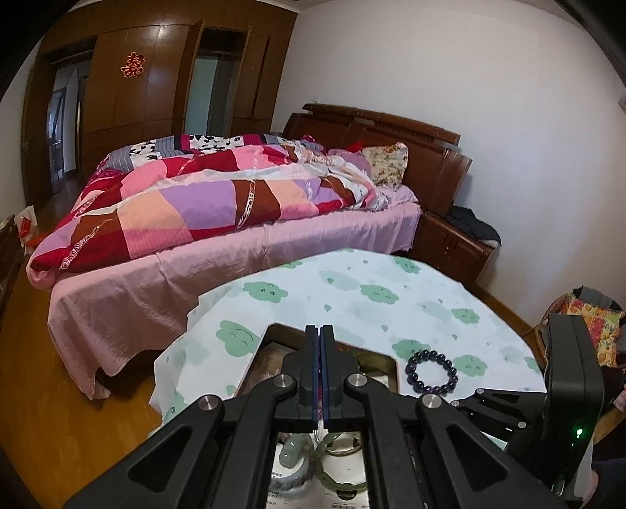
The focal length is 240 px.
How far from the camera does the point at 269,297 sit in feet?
1.106

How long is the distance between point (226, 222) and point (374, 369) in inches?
25.56

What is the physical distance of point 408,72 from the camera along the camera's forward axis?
1.434m

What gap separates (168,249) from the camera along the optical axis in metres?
0.611

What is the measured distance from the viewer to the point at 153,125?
6.404 feet

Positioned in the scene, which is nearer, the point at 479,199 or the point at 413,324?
the point at 413,324

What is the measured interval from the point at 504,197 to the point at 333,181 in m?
1.237

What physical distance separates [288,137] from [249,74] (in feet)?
3.847

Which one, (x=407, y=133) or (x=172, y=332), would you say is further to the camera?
(x=407, y=133)

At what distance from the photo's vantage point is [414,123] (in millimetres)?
1474

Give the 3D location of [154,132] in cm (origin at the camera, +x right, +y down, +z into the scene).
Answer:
(-189.4, -161.8, 201.7)

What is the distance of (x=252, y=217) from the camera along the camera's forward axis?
799 millimetres

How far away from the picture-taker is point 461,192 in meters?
1.496

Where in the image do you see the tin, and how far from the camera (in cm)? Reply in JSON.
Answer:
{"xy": [387, 362], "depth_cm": 24.7}

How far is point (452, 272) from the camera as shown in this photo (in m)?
1.357

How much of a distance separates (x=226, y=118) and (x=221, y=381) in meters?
3.218

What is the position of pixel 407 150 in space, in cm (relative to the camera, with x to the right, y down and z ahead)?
(66.1, -85.2, 148.4)
